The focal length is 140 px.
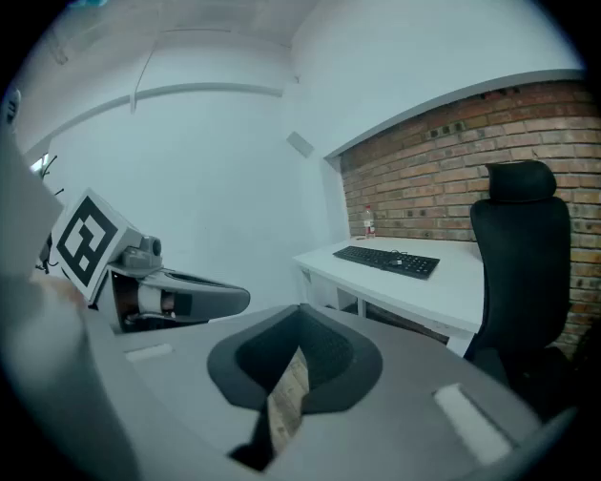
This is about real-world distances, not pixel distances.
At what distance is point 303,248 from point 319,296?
51.0cm

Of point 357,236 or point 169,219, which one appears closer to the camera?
point 169,219

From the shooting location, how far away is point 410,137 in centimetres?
57.8

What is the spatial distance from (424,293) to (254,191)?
1.032 m

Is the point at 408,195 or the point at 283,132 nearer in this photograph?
the point at 408,195

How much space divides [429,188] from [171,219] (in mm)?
1516

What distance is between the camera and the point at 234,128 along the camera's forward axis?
0.844 metres

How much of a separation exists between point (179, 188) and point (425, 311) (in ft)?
4.103

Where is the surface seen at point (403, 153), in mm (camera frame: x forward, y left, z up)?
(651, -593, 500)

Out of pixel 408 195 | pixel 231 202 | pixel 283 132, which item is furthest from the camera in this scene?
pixel 283 132

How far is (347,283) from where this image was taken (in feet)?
1.472

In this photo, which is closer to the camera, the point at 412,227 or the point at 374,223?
the point at 412,227

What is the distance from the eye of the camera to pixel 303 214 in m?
1.102

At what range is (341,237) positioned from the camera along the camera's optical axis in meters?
1.150

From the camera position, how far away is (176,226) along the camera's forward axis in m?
0.751

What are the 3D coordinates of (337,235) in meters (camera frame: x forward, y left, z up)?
(1.134, -0.294, 0.041)

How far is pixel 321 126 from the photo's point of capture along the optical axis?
948 millimetres

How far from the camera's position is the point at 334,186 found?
1.095m

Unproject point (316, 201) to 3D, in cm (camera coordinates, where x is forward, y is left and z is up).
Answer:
(110.0, -12.3, 30.2)

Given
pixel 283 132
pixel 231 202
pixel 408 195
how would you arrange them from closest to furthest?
pixel 408 195, pixel 231 202, pixel 283 132

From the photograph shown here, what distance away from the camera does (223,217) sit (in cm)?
87.5

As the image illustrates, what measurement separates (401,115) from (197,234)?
1.337 m

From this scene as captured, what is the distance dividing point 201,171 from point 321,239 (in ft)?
3.308
